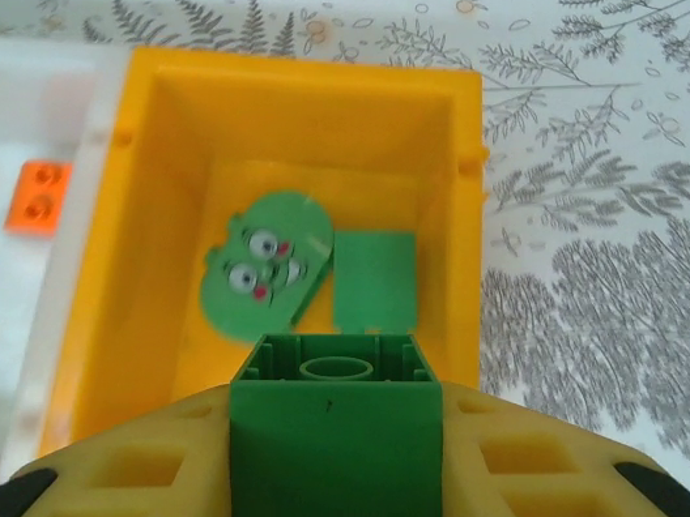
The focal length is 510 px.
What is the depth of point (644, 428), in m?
0.208
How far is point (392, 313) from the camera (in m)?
0.189
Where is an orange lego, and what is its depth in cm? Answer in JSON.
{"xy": [39, 197], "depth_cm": 22.2}
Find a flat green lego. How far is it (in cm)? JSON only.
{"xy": [375, 281], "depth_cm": 19.3}
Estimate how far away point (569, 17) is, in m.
0.262
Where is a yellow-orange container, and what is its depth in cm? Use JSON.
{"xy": [153, 163], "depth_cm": 17.7}
